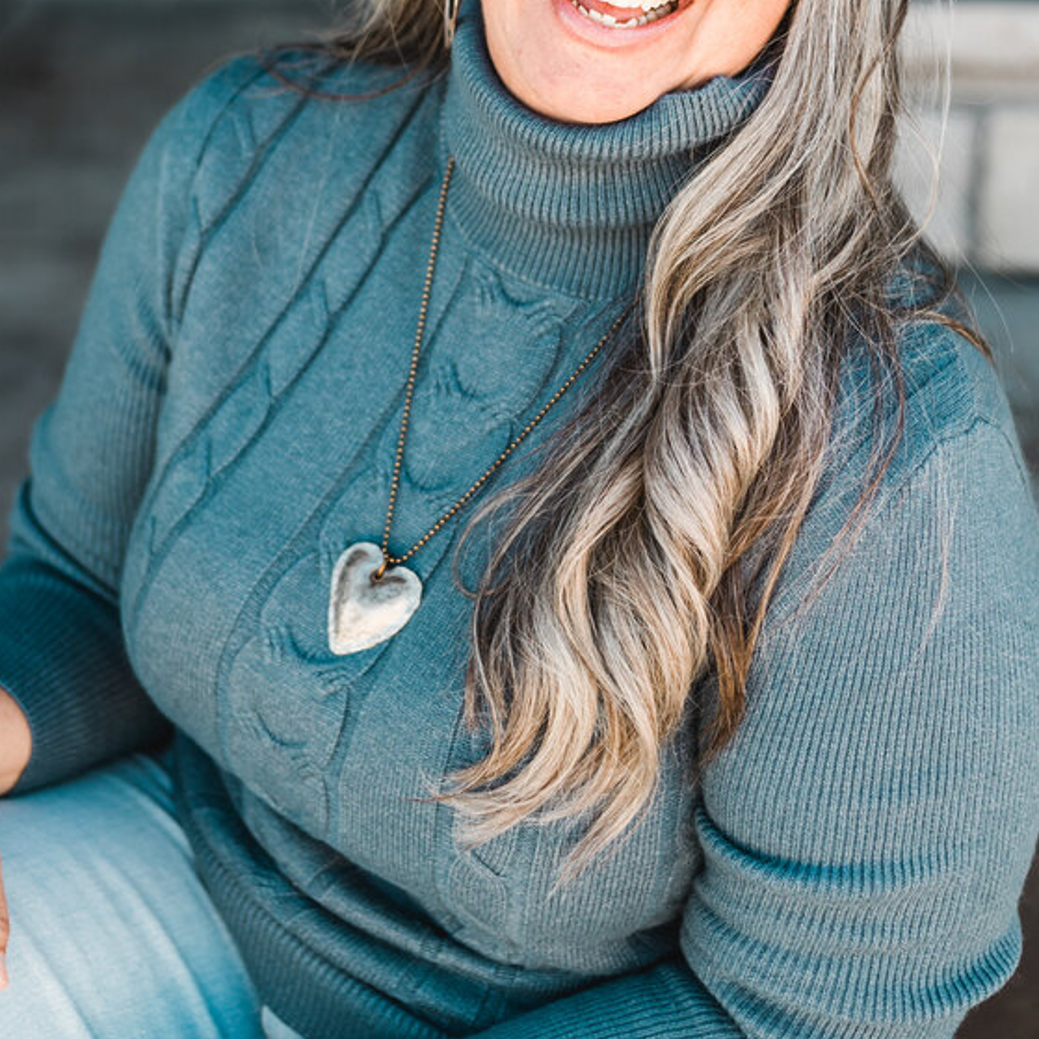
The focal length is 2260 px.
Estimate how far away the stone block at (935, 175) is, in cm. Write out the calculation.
Edge pixels: (962, 107), (953, 263)
Actual size ≈ 21.0 cm
Size in the image = √((962 − 953)² + (263 − 107)²) = 156 px
Depth = focal length × actual size ÷ size in the image = 2260 × 21.0 ÷ 156 = 304.2 cm
